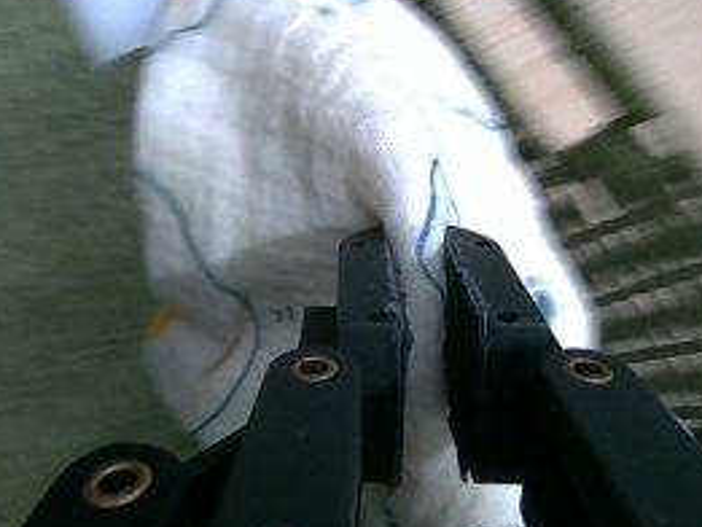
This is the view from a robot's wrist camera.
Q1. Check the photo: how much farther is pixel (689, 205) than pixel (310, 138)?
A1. Pixel (689, 205) is farther from the camera than pixel (310, 138) by 0.084 metres.

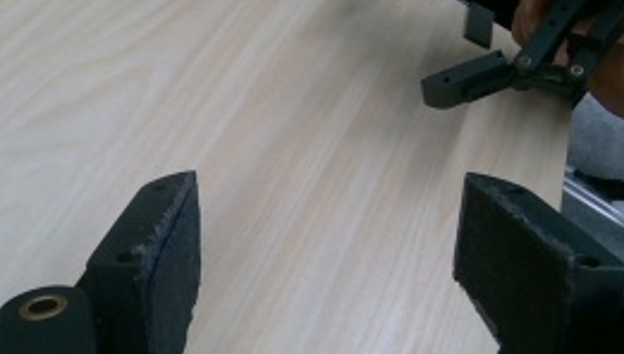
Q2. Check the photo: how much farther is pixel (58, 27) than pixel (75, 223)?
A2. Pixel (58, 27) is farther from the camera than pixel (75, 223) by 0.050 metres.

